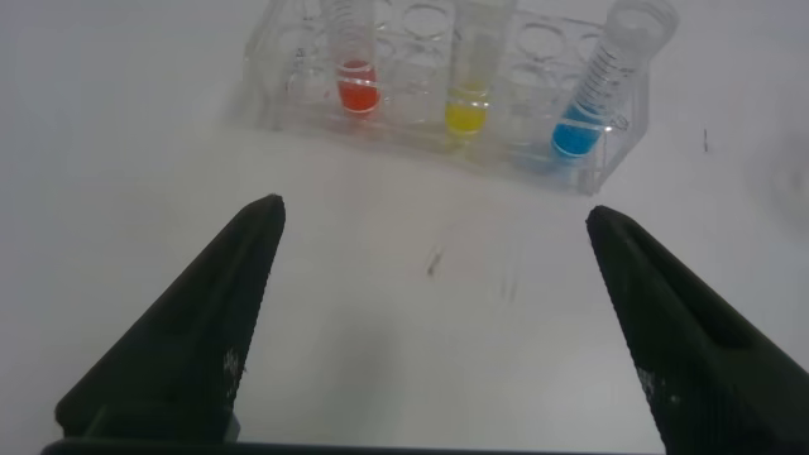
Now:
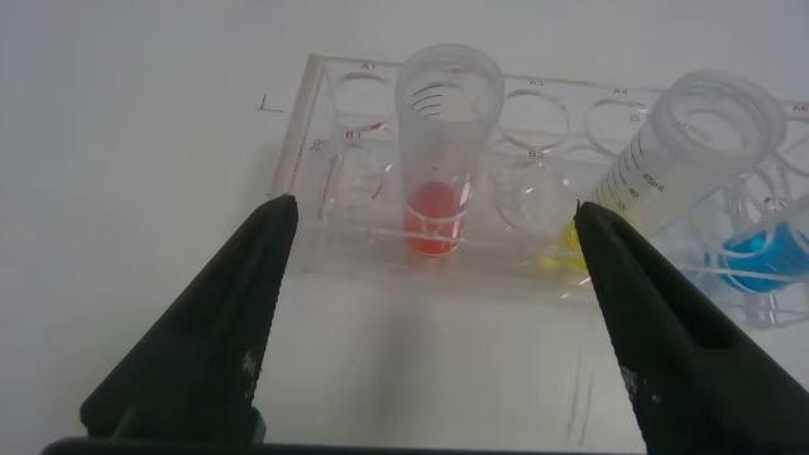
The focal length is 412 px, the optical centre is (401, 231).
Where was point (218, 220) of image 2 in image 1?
[218, 100]
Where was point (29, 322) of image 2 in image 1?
[81, 153]
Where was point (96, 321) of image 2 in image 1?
[126, 156]
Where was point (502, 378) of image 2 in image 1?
[398, 210]
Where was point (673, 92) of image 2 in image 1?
out of view
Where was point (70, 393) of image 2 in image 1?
[105, 197]
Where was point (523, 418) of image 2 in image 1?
[407, 235]
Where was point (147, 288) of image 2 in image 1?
[163, 138]
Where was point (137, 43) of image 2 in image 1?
out of view
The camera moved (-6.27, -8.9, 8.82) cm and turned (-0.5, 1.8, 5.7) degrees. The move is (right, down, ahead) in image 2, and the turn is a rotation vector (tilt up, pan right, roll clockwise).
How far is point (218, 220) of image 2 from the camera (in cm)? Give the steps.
Match in image 1: (218, 100)
Lens distortion: small
Corrected for the turn = (218, 100) rotated by (0.5, -1.8, -5.7) degrees = (189, 114)
Parallax in y = 114 - 220 = -106 px
Pixels from centre = 114 - 231 = -117 px
Depth = (focal length · move down - pixels from centre · move ahead) / parallax = (412 · (-8.9) - (-117) · 8.82) / (-106) = (-3666.8 - (-1031.94)) / (-106) = -2634.86 / (-106) = 24.9 cm
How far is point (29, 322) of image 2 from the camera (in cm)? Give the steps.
Match in image 1: (81, 153)
Lens distortion: small
Corrected for the turn = (81, 153) rotated by (0.5, -1.8, -5.7) degrees = (53, 181)
Parallax in y = 181 - 322 = -141 px
Pixels from centre = 181 - 231 = -50 px
Depth = (focal length · move down - pixels from centre · move ahead) / parallax = (412 · (-8.9) - (-50) · 8.82) / (-141) = (-3666.8 - (-441)) / (-141) = -3225.8 / (-141) = 22.9 cm
